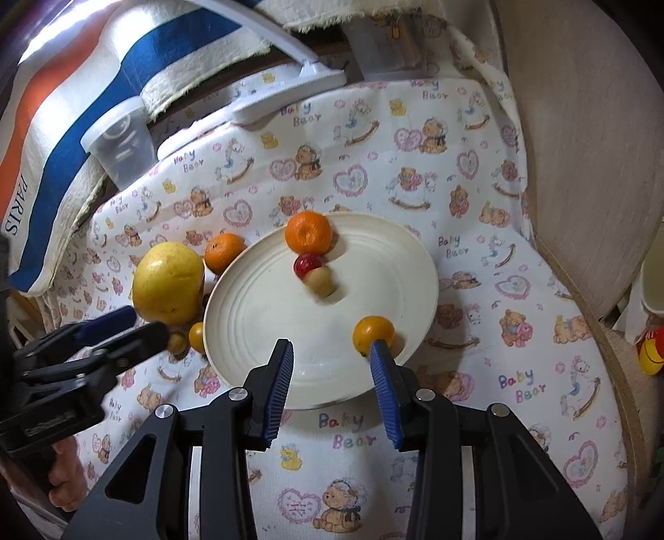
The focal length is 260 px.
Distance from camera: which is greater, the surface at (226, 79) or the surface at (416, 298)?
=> The surface at (226, 79).
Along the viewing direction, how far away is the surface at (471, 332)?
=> Around 171 mm.
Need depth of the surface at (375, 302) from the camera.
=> Around 197 mm.
